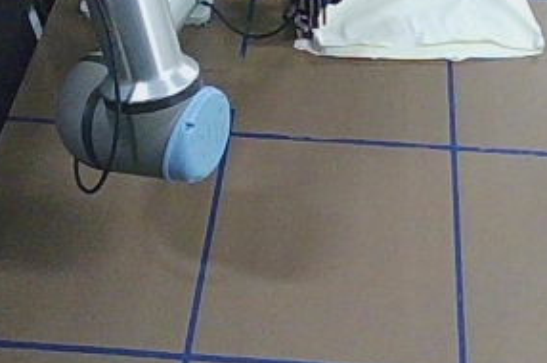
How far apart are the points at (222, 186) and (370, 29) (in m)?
0.449
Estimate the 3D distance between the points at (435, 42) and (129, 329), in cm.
76.5
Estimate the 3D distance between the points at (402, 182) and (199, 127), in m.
0.484
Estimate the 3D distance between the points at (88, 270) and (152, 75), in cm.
44.8
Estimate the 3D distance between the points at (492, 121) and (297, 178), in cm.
37.2
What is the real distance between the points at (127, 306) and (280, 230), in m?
0.262
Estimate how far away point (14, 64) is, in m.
1.356
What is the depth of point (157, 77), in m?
0.784
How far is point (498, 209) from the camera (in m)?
1.164
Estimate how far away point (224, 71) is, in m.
1.339
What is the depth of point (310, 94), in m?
1.304
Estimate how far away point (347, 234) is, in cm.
113.8
